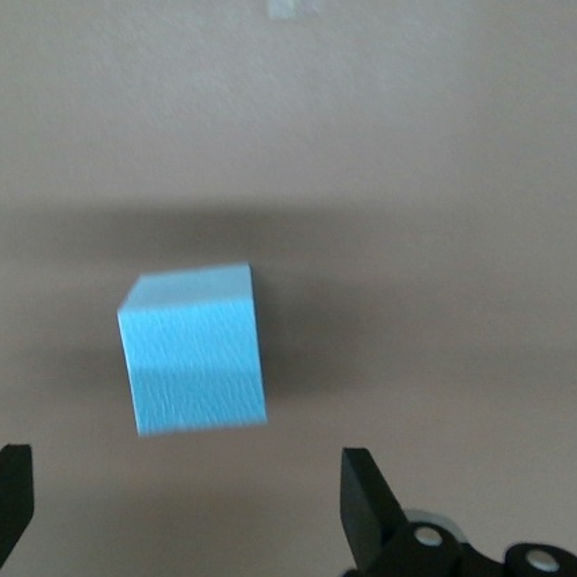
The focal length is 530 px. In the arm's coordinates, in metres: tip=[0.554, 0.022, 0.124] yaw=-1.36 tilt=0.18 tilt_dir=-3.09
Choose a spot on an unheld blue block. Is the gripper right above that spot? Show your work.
Unheld blue block: pixel (185, 322)
Spot straight below the gripper: (202, 361)
Error right in the image ≈ -0.006 m
Error up in the image ≈ 0.018 m
Image right, in the arm's axes = (cos(yaw), sin(yaw)) = (cos(-1.36), sin(-1.36)) = (0.209, -0.978)
Image up, in the arm's axes = (-sin(yaw), cos(yaw)) = (0.978, 0.209)
Move = error right × image right + error up × image up = -0.006 × (0.209, -0.978) + 0.018 × (0.978, 0.209) = (0.016, 0.010) m
New position = tip + move = (0.554, 0.022) + (0.016, 0.010) = (0.570, 0.032) m
Length of the move = √(0.016² + 0.010²) = 0.019 m
Lined up (within 0.02 m)? 0.019 < 0.02, so yes
